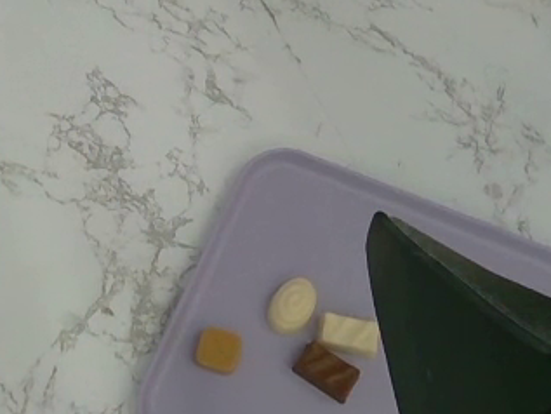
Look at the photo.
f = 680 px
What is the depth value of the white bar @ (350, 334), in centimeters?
42.9
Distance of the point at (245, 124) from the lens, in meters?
0.504
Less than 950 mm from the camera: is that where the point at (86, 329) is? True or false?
true
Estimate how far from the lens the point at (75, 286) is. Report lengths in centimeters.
43.4
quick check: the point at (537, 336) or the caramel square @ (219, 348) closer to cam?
point at (537, 336)
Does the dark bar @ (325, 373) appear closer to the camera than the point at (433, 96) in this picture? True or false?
true
